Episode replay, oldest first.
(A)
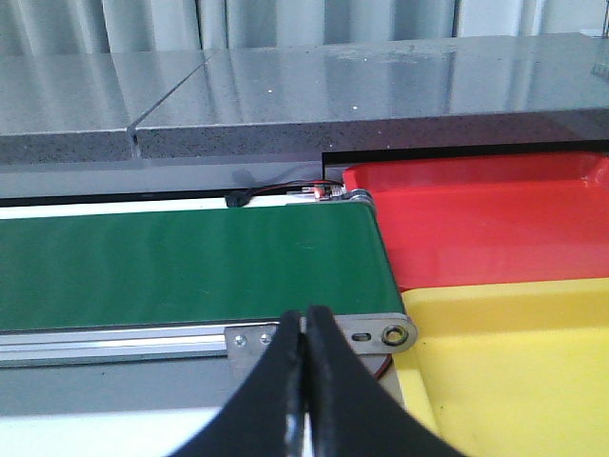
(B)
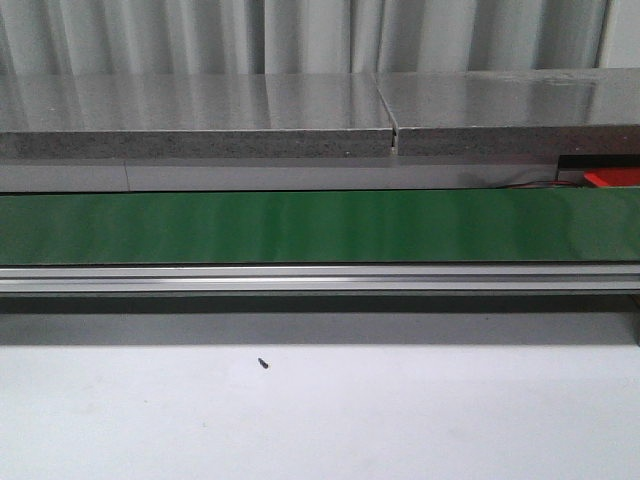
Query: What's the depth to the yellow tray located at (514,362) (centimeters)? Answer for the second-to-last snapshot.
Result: Roughly 33.1 centimetres
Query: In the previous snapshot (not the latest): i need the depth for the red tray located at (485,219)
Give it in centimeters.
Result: Roughly 51.8 centimetres
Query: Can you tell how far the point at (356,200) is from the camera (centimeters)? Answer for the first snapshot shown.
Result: Roughly 41.5 centimetres
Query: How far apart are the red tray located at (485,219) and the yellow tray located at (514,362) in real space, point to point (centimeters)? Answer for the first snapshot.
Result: Roughly 21.8 centimetres
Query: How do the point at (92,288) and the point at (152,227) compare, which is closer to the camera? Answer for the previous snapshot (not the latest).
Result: The point at (92,288)
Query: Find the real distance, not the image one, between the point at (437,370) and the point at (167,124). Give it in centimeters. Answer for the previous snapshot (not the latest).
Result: Roughly 40.4 centimetres
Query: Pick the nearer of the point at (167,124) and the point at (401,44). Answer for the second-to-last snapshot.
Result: The point at (167,124)
